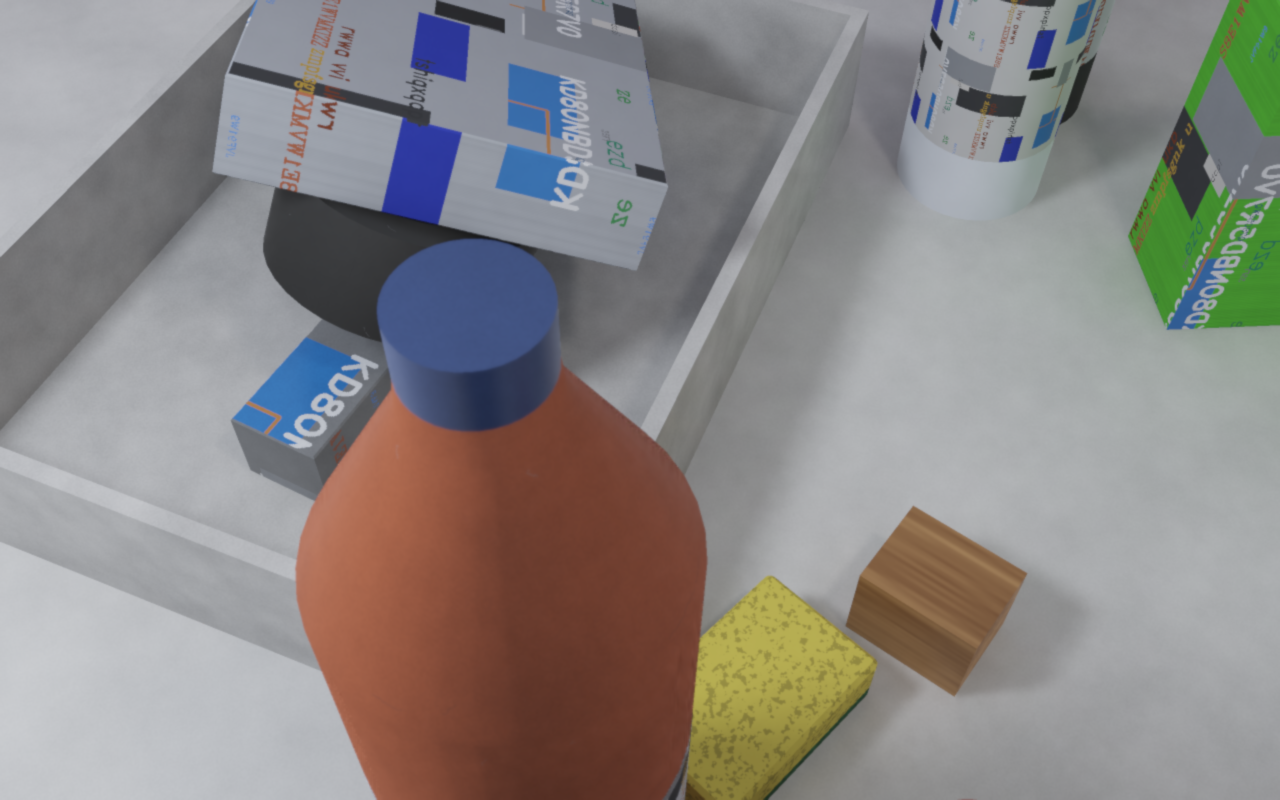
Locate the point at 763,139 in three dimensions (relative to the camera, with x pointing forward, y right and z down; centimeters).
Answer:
(70.5, 6.8, -14.3)

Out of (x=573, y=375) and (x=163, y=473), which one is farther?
(x=163, y=473)

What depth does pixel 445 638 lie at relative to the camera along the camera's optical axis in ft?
0.787

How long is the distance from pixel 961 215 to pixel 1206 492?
0.624 ft

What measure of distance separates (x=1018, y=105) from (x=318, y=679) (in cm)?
41.0

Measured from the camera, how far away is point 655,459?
0.269 m

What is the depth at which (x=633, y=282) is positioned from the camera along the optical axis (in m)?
0.638

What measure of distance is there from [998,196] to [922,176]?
40mm

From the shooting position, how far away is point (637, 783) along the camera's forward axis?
0.295m

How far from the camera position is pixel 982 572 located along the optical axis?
0.494m

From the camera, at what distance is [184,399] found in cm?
59.0

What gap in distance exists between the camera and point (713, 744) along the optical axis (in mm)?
465

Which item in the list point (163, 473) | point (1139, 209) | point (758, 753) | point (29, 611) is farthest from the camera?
point (1139, 209)

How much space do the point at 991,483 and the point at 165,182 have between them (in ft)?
1.381

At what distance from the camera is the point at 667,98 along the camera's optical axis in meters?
0.726

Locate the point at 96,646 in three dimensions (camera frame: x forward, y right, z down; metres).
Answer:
(0.517, -0.218, 0.099)

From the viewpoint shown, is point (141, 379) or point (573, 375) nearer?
point (573, 375)
